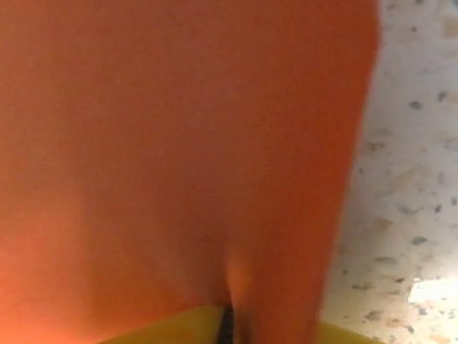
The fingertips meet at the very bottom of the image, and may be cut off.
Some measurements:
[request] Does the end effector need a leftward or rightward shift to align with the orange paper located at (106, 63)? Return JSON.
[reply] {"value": "left"}
